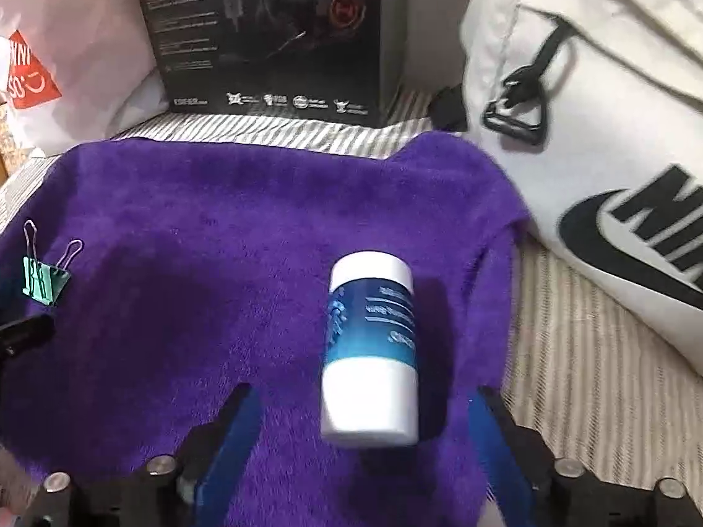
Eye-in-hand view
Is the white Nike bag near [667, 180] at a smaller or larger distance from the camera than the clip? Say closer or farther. closer
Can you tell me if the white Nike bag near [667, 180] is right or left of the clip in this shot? right
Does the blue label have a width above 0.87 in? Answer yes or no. yes
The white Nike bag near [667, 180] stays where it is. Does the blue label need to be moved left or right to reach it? right
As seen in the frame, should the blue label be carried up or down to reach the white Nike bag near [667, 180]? up
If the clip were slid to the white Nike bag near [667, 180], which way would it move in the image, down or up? up
